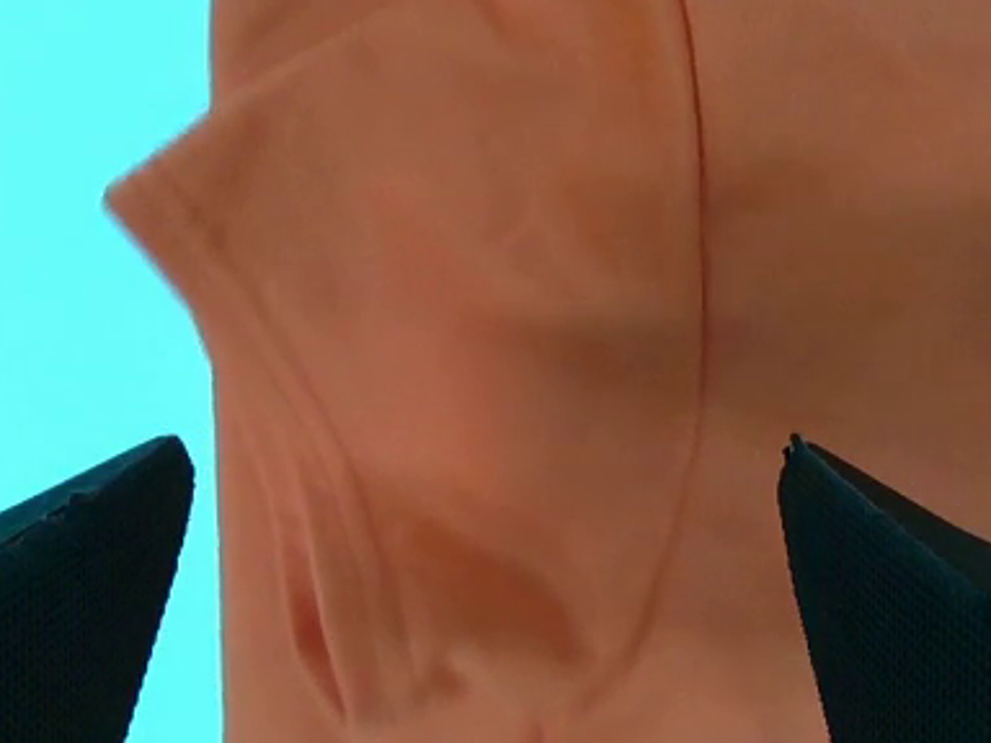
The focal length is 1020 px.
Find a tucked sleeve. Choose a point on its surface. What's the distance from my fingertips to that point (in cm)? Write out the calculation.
Where the fingertips would meet: pixel (481, 463), depth ≈ 14.9 cm
Tucked sleeve: pixel (318, 264), depth ≈ 20.9 cm
Ahead = object depth - fingertip depth = 20.9 - 14.9 = 6.0 cm
Right of the fingertips ≈ -3.6 cm
Down from the fingertips ≈ -3.3 cm
Distance = √(ahead² + right² + down²) = √(6.0² + (-3.6)² + (-3.3)²) = 7.7 cm
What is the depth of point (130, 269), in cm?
25.1
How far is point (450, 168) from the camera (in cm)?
20.0
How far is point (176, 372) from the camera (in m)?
0.25
